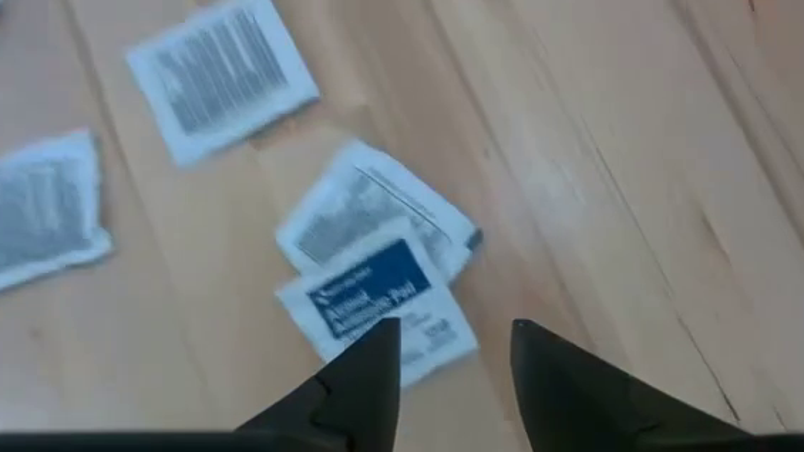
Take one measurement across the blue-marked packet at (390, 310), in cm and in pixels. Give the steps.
Physical size ≈ 4.7 cm
Edges: (320, 355), (444, 277)
Apparent size = sqrt((444 - 320)^2 + (355 - 277)^2) = 146 px
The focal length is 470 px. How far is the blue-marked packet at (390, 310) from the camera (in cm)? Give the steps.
Distance from the camera = focal length * physical size / apparent size = 470 * 4.7 / 146 = 15.1 cm
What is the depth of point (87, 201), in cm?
16.3
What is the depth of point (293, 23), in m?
0.169
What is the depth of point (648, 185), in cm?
15.6
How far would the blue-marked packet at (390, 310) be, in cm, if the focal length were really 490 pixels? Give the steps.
Distance from the camera = focal length * physical size / apparent size = 490 * 4.7 / 146 = 15.8 cm
